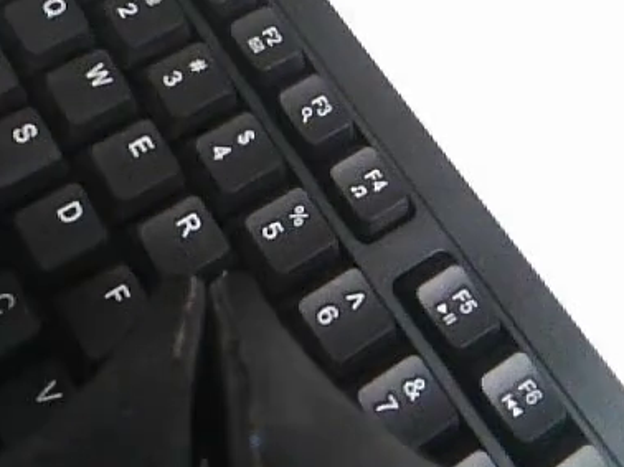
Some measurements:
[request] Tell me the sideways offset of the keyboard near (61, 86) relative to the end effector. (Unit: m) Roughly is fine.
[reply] left 0.03 meters
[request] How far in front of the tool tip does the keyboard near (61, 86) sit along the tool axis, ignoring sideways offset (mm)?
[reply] 61 millimeters
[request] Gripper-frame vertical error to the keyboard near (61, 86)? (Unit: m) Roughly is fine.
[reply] up 0.03 meters
